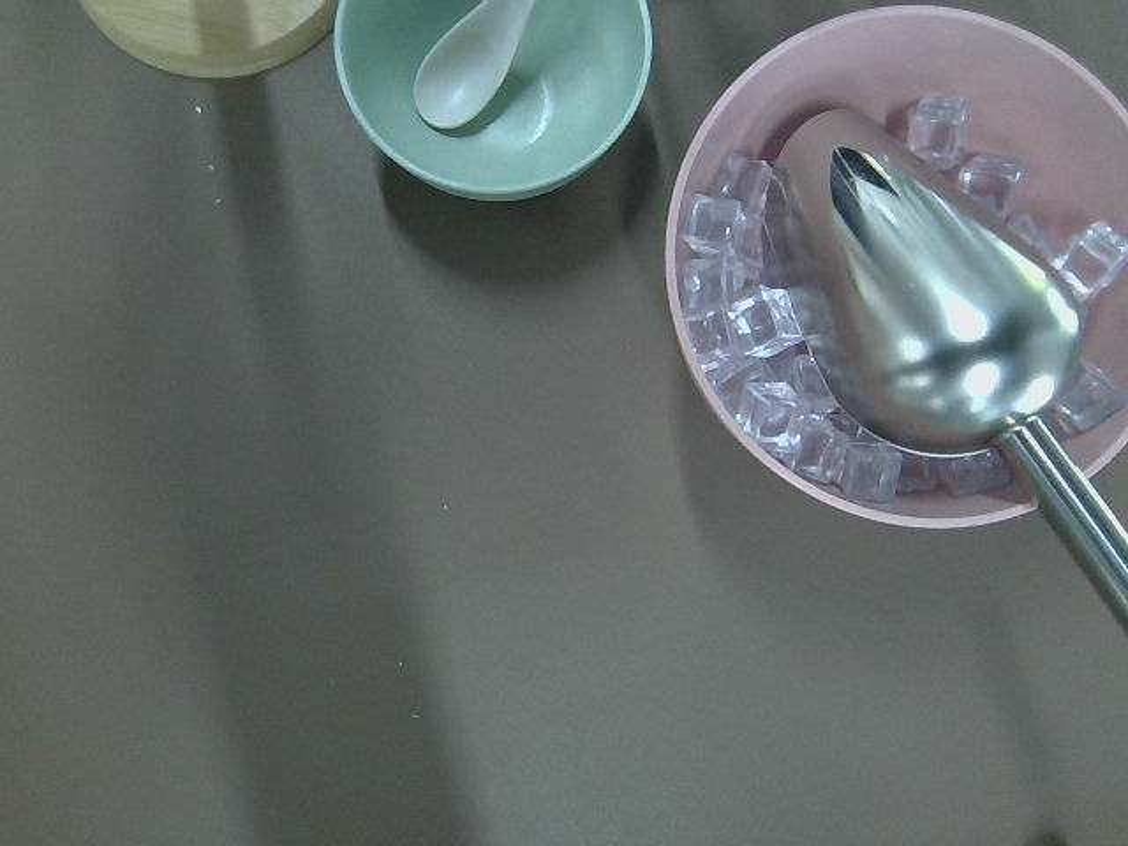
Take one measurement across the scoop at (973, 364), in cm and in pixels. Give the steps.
True size ~ 8.4 cm
Edge pixels: (908, 448), (1050, 266)
Size in pixels = sqrt((1050 - 908)**2 + (448 - 266)**2) = 231 px
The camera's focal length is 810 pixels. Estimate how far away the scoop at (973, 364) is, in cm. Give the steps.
Depth = focal length * true size / size in pixels = 810 * 8.4 / 231 = 29.5 cm
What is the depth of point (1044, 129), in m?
0.342
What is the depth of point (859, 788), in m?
0.381
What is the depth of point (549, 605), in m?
0.383
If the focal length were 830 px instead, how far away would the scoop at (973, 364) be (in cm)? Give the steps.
Depth = focal length * true size / size in pixels = 830 * 8.4 / 231 = 30.2 cm
